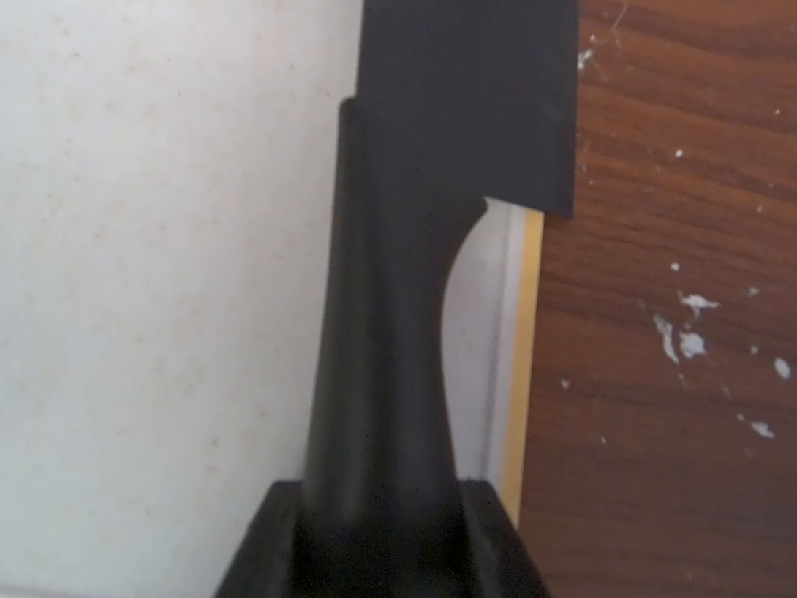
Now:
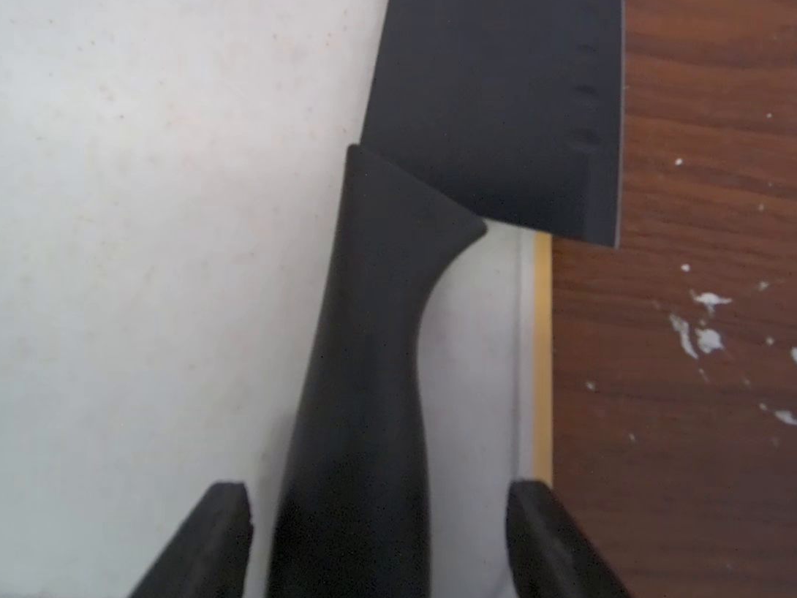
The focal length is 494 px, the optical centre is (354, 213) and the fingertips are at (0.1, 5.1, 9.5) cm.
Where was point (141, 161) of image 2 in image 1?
[97, 107]
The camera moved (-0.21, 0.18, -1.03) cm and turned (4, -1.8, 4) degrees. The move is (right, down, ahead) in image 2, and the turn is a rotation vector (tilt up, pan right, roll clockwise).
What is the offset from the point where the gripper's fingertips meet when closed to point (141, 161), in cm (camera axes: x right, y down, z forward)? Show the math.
Same point in image 1: (97, 107)
Lens distortion: small
Without the rotation = (97, 107) rotated by (-4, 1.8, -4) degrees = (114, 161)
Shift in x = 114 - 141 = -27 px
Pixels from centre = 114 - 354 = -240 px
Depth = (focal length · move right - pixels from centre · move ahead) / shift = (494 · (-0.21) - (-240) · (-1.03)) / (-27) = (-103.74 - 247.2) / (-27) = -350.94 / (-27) = 13.0 cm
Right of the camera = (x - centre x) · depth / focal length = (141 - 354) · 13.0 / 494 = -5.6 cm
Down from the camera = (y - centre y) · depth / focal length = (161 - 213) · 13.0 / 494 = -1.4 cm
From the fingertips = (right, down, depth) - fingertips = (-5.6, -1.4, 13.0) - (0.1, 5.1, 9.5) = (-5.7, -6.5, 3.5) cm
Would closing now pinch that exact spot? no
